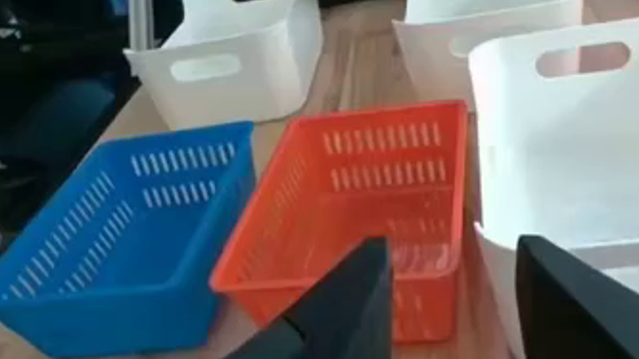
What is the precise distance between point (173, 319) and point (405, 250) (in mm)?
129

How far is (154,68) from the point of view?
1.695 ft

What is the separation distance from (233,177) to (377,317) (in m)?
0.305

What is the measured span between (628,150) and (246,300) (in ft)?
0.835

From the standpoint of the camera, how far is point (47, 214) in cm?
38.1

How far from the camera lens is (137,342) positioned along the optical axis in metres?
0.340

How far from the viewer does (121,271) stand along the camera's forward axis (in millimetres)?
413

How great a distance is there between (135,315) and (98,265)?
0.331ft

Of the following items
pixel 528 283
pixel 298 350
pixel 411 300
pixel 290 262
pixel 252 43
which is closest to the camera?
pixel 298 350

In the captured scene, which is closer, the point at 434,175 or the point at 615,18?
the point at 434,175

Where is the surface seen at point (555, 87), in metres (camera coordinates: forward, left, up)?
(0.379, -0.151, 0.059)

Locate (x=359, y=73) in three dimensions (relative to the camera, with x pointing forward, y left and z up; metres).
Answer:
(0.576, -0.039, 0.098)

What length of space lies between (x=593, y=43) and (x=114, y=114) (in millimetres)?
465

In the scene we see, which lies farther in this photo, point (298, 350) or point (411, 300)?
point (411, 300)

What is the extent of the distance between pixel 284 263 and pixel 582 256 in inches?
7.18

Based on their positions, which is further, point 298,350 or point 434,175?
point 434,175

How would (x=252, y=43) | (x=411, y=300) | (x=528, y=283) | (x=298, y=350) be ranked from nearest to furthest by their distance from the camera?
1. (x=298, y=350)
2. (x=528, y=283)
3. (x=411, y=300)
4. (x=252, y=43)

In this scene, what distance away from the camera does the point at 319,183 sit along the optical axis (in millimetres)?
418

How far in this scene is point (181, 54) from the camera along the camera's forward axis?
0.503 metres

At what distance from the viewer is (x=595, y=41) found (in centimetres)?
35.7

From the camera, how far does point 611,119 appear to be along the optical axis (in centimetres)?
38.4

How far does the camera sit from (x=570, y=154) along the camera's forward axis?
1.270ft

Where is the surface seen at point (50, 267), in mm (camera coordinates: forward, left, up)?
(377, 151, -50)
